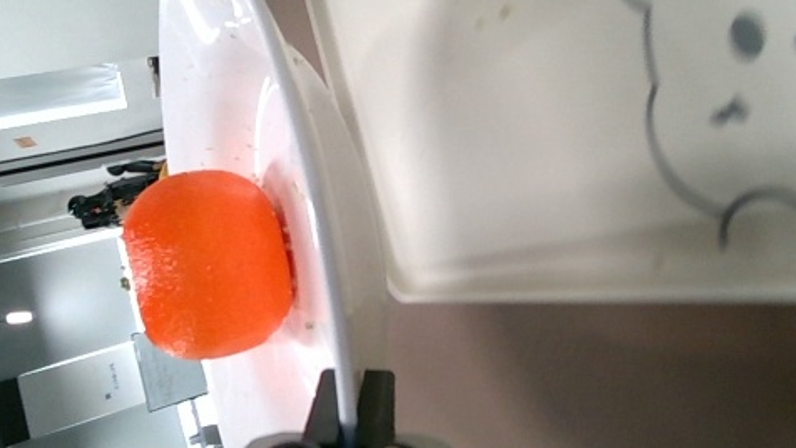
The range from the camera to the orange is 22 cm.
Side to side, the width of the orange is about 5 cm.
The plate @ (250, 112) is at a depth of 25 cm.
